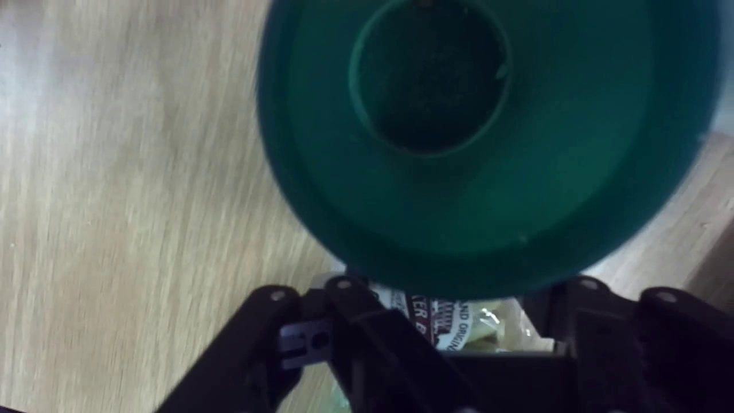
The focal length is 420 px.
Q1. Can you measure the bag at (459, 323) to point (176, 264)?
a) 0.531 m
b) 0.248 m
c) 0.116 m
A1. c

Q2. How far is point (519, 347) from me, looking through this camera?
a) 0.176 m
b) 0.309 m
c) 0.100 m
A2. a

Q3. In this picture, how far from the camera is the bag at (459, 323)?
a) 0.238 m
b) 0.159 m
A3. b

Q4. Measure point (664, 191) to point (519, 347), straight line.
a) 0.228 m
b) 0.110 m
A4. b

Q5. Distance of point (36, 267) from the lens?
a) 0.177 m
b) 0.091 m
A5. a

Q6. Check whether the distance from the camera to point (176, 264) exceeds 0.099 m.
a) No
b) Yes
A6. b

